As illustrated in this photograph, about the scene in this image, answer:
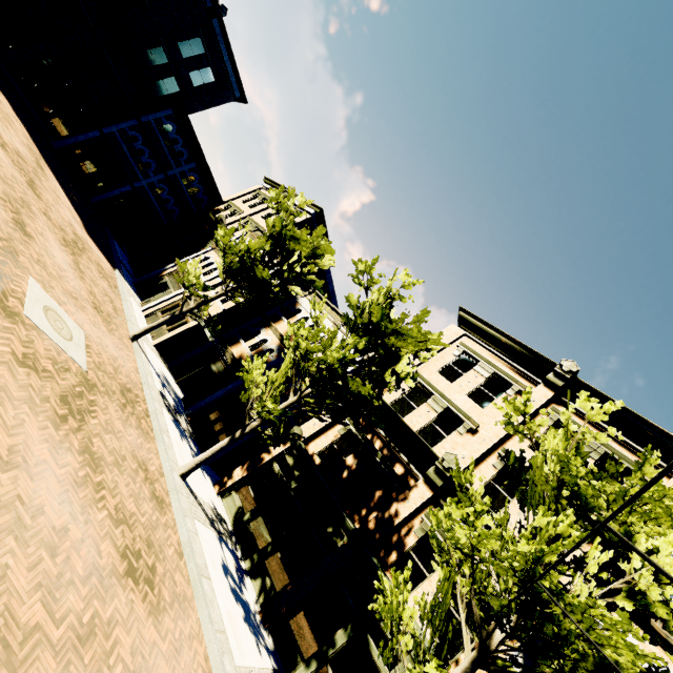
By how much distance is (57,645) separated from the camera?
4.01 m

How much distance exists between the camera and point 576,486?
7094 mm

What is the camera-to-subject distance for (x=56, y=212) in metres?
14.9

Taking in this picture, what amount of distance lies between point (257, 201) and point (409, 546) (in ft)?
99.3

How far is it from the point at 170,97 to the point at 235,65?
5.82 meters

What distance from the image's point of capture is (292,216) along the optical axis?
16.3 metres

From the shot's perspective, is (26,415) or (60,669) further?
(26,415)

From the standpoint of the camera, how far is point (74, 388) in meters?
7.79

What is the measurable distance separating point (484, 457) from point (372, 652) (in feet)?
24.2

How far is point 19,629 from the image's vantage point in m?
3.70

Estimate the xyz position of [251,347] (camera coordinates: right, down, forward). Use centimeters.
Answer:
(-488, 64, 1939)

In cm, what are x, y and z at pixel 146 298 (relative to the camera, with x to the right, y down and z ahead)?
(-1307, -264, 2317)

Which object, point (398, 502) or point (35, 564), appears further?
point (398, 502)

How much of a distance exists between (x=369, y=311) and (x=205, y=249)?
17.8 metres

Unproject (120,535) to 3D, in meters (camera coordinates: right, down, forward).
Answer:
(-4.08, 3.77, 6.36)

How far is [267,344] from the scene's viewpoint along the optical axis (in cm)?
1908

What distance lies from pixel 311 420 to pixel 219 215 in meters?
21.6

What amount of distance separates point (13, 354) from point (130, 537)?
416 cm

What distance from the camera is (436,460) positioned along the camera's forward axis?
512 inches

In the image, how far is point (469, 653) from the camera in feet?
23.5

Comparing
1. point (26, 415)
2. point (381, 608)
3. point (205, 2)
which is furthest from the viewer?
point (205, 2)

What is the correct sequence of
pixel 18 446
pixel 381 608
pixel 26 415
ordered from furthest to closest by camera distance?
pixel 381 608 → pixel 26 415 → pixel 18 446

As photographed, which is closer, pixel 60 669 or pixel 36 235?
pixel 60 669
